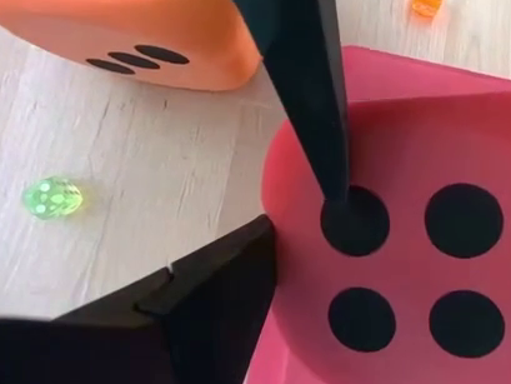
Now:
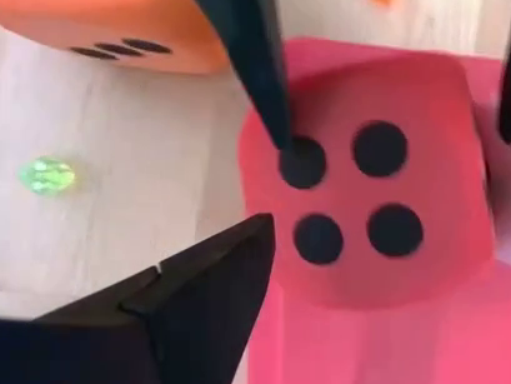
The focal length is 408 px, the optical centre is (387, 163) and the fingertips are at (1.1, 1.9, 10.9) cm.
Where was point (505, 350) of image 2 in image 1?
out of view
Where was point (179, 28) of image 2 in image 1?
[198, 32]
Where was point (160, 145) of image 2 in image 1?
[177, 169]
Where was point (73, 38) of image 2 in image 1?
[82, 45]
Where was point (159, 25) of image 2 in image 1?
[175, 29]
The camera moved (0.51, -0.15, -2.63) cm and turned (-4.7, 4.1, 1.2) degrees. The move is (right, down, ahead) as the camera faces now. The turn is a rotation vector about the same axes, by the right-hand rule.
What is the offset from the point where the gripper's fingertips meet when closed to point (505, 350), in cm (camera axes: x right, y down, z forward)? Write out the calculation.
Same point in image 1: out of view, so can't triangulate
Depth by eye ≈ 25.1 cm
Right of the camera = (x − centre x) × depth / focal length = (505 − 387) × 25.1 / 408 = 7.3 cm
Down from the camera = (y − centre y) × depth / focal length = (350 − 163) × 25.1 / 408 = 11.5 cm
Offset = (right, down, depth) − fingertips = (7.3, 11.5, 25.1) − (1.1, 1.9, 10.9) = (6.2, 9.6, 14.2) cm
Between the fingers? no
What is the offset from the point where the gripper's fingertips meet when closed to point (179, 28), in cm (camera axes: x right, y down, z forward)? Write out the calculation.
Same point in image 1: (198, 32)
Lens distortion: small
Without the rotation = (198, 32) rotated by (4.7, -4.1, -1.2) degrees = (151, -7)
Shift in y = -7 − 28 = -35 px
Pixels from centre = -7 − 163 = -170 px
Depth = (focal length × move down − pixels from centre × move ahead) / shift = (408 × (-0.15) − (-170) × (-2.63)) / (-35) = (-61.2 − 447.1) / (-35) = -508.3 / (-35) = 14.5 cm
Right of the camera = (x − centre x) × depth / focal length = (179 − 387) × 14.5 / 408 = -7.4 cm
Down from the camera = (y − centre y) × depth / focal length = (28 − 163) × 14.5 / 408 = -4.8 cm
Offset = (right, down, depth) − fingertips = (-7.4, -4.8, 14.5) − (1.1, 1.9, 10.9) = (-8.5, -6.7, 3.6) cm
Between the fingers? no
